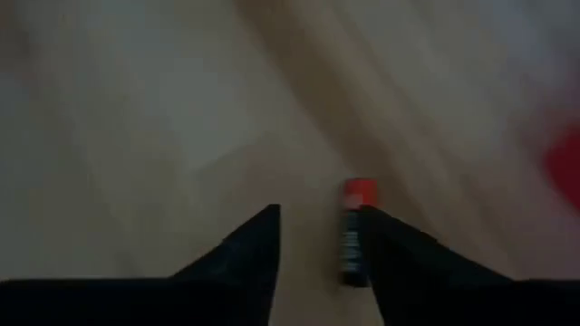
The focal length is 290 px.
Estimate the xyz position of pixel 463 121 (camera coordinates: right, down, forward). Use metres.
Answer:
(0.088, -0.022, 0.150)

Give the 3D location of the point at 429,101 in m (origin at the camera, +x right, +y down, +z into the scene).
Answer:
(0.072, -0.033, 0.152)

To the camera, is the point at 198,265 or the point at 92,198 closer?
the point at 198,265

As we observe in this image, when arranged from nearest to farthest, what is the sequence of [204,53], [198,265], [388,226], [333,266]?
[198,265] → [388,226] → [333,266] → [204,53]

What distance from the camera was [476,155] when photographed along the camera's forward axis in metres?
0.146

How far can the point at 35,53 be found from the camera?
0.164 metres

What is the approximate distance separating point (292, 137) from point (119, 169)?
91 millimetres

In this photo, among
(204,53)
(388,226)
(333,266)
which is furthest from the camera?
(204,53)

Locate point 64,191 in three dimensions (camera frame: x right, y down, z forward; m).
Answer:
(-0.117, 0.014, 0.149)

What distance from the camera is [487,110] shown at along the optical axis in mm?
151

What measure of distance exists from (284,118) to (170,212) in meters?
0.074

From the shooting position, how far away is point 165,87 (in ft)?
0.519

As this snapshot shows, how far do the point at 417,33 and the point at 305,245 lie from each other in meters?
0.129

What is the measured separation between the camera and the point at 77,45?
16.5cm

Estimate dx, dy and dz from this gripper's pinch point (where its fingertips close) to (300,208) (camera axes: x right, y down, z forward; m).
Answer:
(-0.006, 0.003, 0.035)

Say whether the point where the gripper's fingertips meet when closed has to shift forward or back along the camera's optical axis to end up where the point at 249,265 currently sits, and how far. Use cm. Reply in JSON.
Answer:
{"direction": "back", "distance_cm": 4.9}

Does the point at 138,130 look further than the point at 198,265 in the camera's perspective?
Yes

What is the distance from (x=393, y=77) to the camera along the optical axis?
0.510ft

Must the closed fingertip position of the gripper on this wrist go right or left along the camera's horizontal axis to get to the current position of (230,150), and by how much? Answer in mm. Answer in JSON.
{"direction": "left", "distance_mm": 42}

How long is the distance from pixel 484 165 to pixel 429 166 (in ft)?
0.091

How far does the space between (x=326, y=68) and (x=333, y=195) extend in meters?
0.068

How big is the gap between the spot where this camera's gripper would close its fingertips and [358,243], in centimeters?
3.0

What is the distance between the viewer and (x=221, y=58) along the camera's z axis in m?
0.160

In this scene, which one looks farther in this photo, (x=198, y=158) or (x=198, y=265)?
(x=198, y=158)

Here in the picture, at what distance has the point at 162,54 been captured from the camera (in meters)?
0.162

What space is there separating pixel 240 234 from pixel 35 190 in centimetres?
14.0

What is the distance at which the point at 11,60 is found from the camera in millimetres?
164
